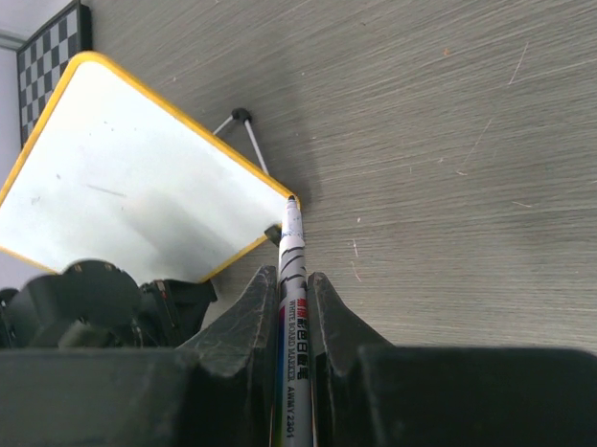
the surface at column 64, row 143 depth from viewpoint: 33.9 centimetres
the surface at column 37, row 306 depth estimate: 25.0 centimetres
the surface at column 565, row 149 distance from viewpoint: 26.3 centimetres
camera depth of the surface at column 379, row 307: 35.3 centimetres
the surface at column 532, row 169 camera range: 27.5 centimetres
the surface at column 298, row 107 distance from the surface at column 379, row 307: 20.3 centimetres
